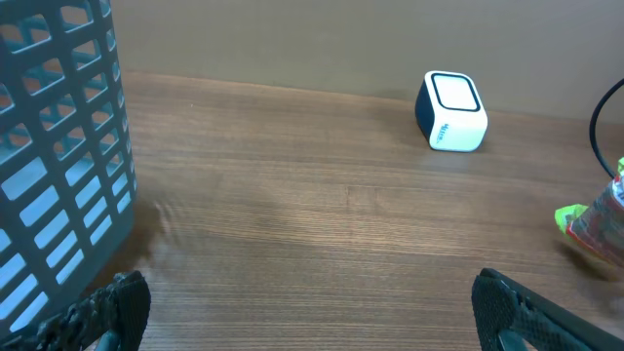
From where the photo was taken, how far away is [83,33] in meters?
0.20

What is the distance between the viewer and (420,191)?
1.400 ft

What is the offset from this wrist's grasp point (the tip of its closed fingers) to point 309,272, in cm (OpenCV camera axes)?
(-0.3, 6.1, 21.6)

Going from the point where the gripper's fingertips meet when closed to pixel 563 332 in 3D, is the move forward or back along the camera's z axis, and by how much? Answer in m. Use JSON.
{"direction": "back", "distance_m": 0.032}

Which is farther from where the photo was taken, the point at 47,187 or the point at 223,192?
the point at 223,192

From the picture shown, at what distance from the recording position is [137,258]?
30.1 centimetres

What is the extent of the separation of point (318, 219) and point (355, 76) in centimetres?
35.3

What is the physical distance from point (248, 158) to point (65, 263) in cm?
24.6

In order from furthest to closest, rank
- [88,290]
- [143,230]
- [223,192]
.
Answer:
[223,192] > [143,230] > [88,290]

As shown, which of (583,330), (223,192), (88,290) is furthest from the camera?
(223,192)

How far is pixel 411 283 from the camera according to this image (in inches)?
12.47

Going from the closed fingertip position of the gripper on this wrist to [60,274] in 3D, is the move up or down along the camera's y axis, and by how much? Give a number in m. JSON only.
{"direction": "down", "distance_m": 0.036}

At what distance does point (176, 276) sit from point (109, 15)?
0.22 meters

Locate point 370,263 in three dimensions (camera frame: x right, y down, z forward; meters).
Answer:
(0.060, 0.091, 0.329)

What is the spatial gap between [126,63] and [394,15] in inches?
19.64

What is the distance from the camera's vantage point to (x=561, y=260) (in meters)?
0.36

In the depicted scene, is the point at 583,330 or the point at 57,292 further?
the point at 57,292

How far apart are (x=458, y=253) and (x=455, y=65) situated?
400mm

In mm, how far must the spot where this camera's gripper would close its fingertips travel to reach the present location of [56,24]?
200

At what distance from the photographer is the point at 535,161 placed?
0.52 metres

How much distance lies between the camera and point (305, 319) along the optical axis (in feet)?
0.91

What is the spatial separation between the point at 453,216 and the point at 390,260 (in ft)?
0.40

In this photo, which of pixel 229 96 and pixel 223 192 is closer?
pixel 223 192

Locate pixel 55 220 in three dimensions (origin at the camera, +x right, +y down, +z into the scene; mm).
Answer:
(-179, 31, 217)

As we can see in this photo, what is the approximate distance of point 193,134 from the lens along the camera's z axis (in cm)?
46.5

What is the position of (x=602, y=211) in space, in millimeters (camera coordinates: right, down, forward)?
(266, 32, 289)

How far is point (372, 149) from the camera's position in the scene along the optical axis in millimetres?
489
